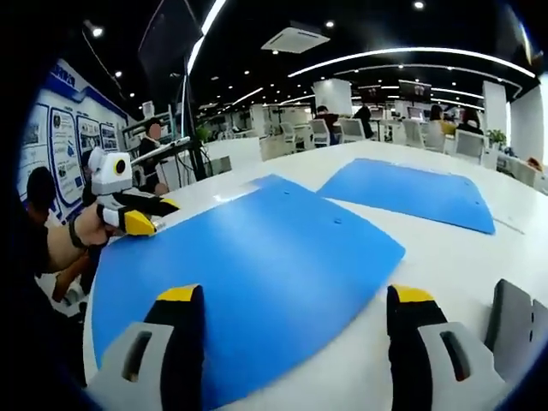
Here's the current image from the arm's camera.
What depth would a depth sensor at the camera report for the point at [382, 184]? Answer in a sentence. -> I'd say 0.316 m.
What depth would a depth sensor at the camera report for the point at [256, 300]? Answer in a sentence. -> I'd say 0.126 m.
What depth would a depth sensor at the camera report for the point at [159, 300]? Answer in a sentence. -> I'd say 0.076 m.
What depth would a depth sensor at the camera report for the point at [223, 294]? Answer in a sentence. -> I'd say 0.130 m.
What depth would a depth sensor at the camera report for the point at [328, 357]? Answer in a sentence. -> I'd say 0.089 m.
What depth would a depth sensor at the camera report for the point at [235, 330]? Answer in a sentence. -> I'd say 0.105 m.
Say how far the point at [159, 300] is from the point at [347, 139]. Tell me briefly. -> About 3.233 m, straight-line.
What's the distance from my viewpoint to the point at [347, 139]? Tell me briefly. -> 2.883 m or so.
